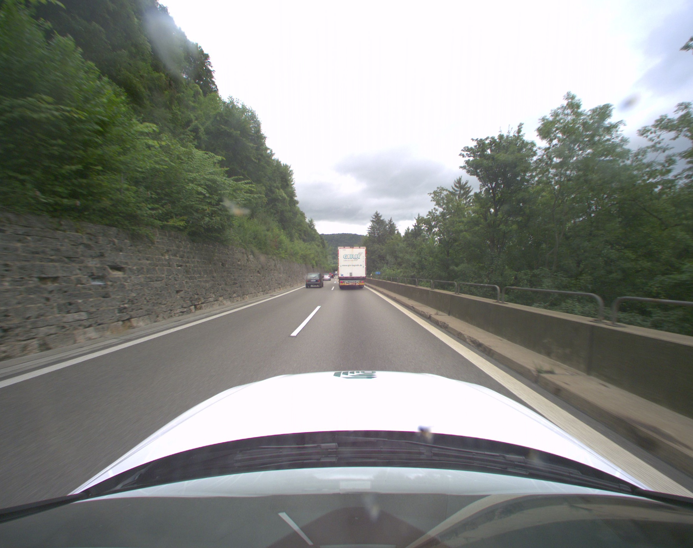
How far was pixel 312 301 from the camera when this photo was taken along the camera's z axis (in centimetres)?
1428

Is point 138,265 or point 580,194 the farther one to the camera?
point 580,194

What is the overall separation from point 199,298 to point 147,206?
12.6 ft

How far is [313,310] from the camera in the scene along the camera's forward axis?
10.8 meters

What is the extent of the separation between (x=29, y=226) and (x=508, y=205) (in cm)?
1655

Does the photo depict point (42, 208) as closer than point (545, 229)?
Yes

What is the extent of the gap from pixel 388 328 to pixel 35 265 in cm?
792

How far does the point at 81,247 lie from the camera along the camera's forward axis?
250 inches

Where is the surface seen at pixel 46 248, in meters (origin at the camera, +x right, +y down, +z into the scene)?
(-6.61, -0.52, 5.63)

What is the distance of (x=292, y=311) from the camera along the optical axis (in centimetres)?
1061

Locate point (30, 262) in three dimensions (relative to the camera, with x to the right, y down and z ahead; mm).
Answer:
(-6497, -200, 5250)

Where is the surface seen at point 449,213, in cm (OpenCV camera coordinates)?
(901, -533, 2384)

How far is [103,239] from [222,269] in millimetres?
6345

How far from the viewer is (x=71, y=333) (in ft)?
18.6

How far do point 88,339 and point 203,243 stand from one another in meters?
6.81

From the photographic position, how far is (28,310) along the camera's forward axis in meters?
5.01

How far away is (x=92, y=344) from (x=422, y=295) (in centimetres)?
1084

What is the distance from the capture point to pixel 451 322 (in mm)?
7257

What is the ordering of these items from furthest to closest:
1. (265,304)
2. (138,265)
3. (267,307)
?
(265,304) > (267,307) > (138,265)

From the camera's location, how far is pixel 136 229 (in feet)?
26.3

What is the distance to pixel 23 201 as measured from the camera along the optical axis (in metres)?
5.33

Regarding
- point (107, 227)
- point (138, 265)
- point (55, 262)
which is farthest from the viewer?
point (138, 265)

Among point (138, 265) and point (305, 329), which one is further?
point (138, 265)
